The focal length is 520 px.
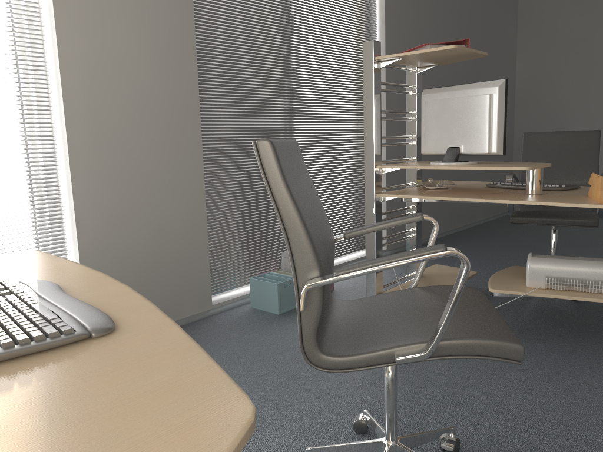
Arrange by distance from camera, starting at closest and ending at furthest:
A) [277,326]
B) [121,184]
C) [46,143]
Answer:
[46,143]
[121,184]
[277,326]

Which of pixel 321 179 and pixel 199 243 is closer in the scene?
pixel 199 243

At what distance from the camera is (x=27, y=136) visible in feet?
7.89

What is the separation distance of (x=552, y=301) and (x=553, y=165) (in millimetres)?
954

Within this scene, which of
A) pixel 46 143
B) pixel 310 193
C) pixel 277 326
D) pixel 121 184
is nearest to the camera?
pixel 310 193

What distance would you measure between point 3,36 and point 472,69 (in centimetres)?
473

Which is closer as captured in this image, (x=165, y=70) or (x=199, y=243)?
(x=165, y=70)

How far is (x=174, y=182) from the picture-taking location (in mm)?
2954

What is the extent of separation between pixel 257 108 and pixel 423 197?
4.41ft

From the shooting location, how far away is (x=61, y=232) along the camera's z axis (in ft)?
8.66

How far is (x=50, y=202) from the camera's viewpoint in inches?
99.0

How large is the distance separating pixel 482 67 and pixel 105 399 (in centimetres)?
611

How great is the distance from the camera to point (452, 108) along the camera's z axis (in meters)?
2.78

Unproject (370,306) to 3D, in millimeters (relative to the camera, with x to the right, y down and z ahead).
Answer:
(221, 259, 1668)

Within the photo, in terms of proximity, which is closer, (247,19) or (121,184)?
(121,184)

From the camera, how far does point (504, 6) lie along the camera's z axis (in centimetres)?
626

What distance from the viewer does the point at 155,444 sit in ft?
1.79

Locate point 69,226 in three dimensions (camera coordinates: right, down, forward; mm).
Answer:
(-1152, 4, 2596)

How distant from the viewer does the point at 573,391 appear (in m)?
2.12

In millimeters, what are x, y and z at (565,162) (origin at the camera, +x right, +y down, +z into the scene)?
(1789, -433, 3538)

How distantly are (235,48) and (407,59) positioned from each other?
1.12 metres

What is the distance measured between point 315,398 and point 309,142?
2.22m

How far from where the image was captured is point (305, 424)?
1.94 meters
